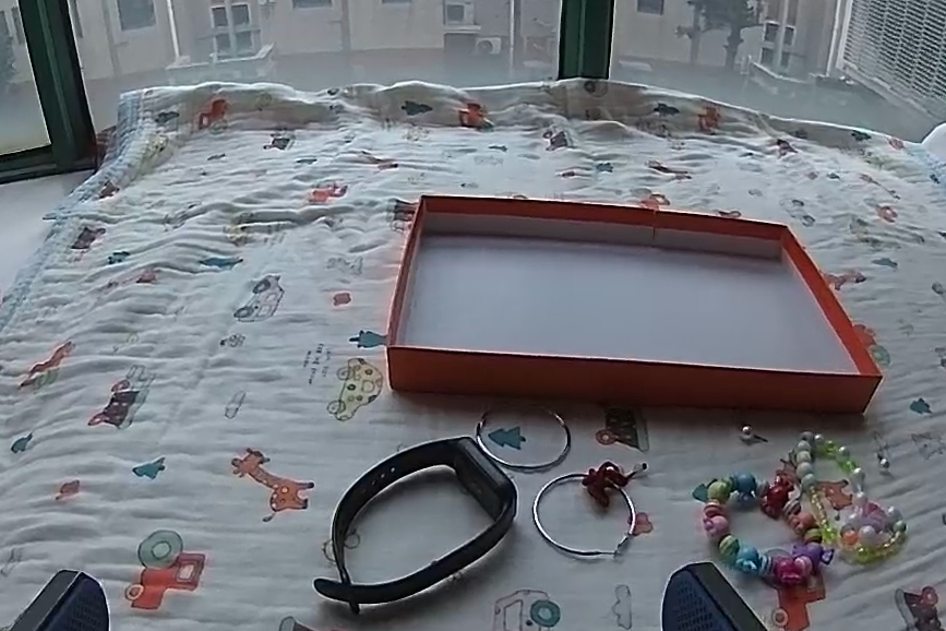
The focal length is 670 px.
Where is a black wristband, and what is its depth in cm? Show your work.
Pixel: (480, 476)
Opposite edges: (334, 562), (506, 471)
Span in pixels = √((506 − 334)² + (562 − 471)²) = 195 px
Physical span ≈ 8.7 cm
Depth = focal length × physical span ÷ span in pixels = 670 × 8.7 ÷ 195 = 29.9 cm
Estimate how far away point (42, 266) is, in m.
0.510
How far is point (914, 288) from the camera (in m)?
0.443
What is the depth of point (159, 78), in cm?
70.9
